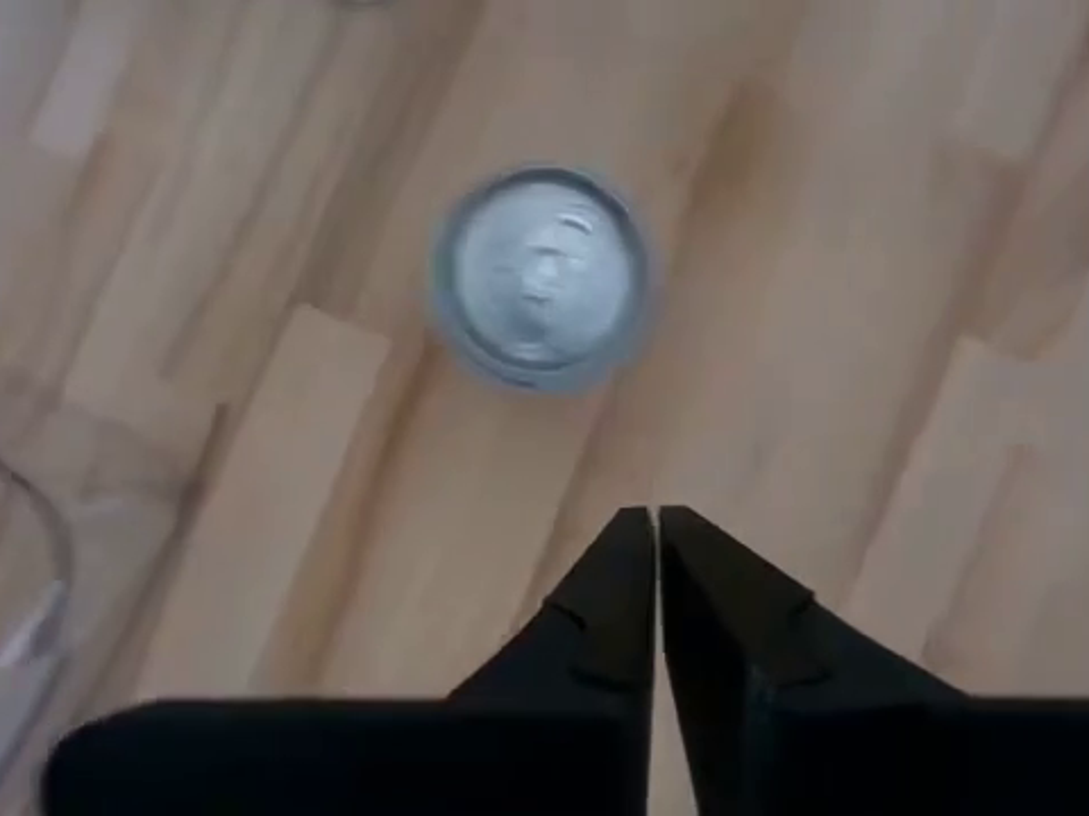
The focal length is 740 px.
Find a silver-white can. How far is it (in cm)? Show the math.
Position in the image: (541, 257)
Opposite edges: (541, 166), (541, 391)
Size in pixels = 391 − 166 = 225 px
Physical size ≈ 6.0 cm
Distance = focal length × physical size / size in pixels = 740 × 6.0 / 225 = 19.7 cm
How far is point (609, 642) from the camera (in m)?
0.066
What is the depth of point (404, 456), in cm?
31.0
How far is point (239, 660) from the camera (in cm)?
30.7
